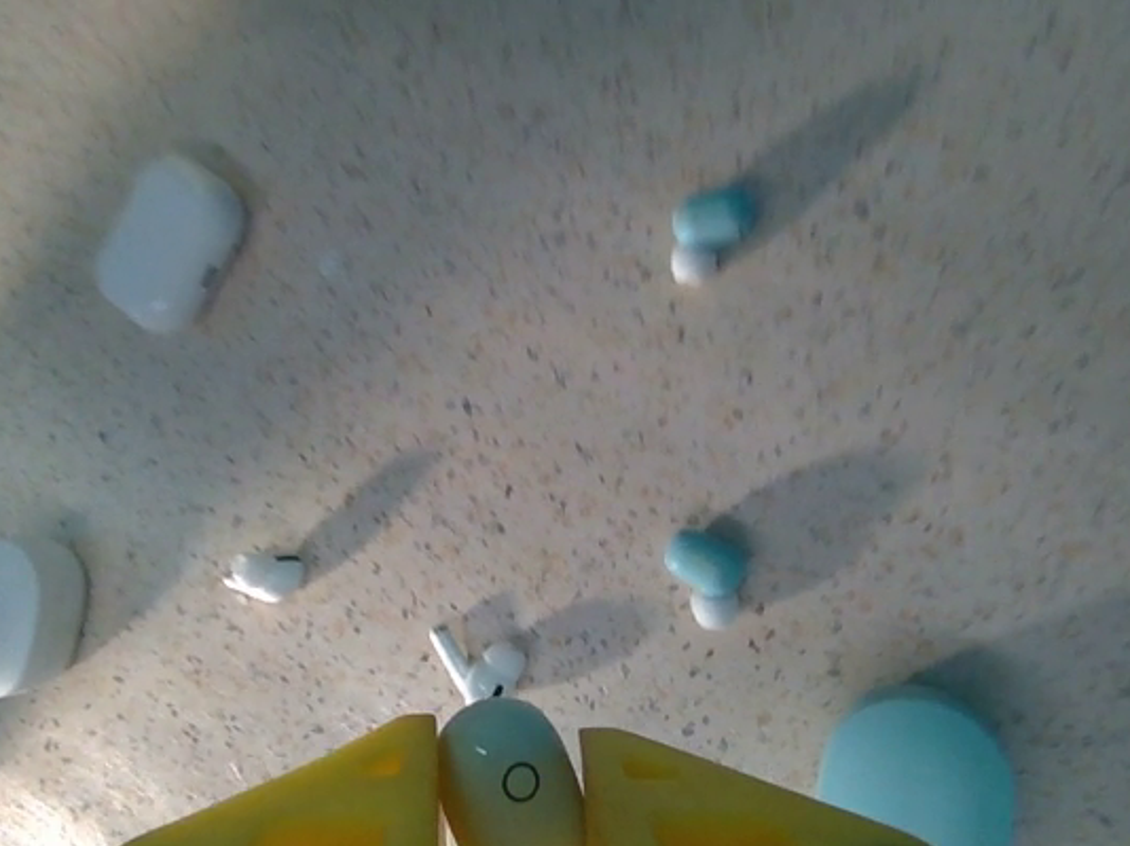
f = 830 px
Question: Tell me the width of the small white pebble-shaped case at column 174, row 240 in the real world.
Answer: 0.044 m.

